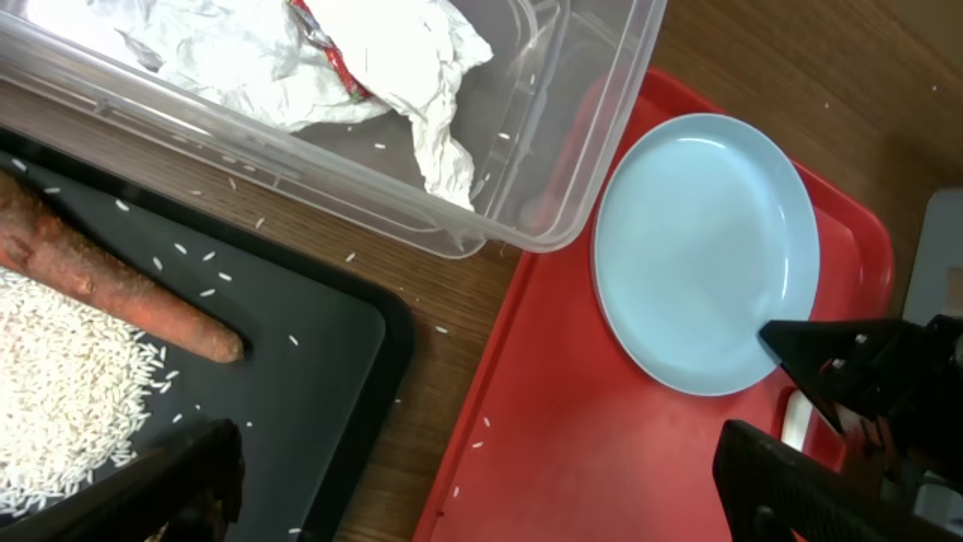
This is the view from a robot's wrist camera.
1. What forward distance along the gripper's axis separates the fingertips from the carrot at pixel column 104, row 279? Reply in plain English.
11.5 cm from the fingertips.
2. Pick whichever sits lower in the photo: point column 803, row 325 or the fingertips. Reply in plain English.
In the photo, the fingertips appear lower than point column 803, row 325.
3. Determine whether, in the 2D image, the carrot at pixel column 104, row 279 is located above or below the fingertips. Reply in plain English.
In the 2D image, the carrot at pixel column 104, row 279 is above the fingertips.
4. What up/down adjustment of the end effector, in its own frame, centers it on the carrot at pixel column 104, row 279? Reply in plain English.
It's 2.2 cm down in the gripper's frame.
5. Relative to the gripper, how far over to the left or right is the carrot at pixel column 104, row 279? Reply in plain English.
I'd say 16.3 cm left.
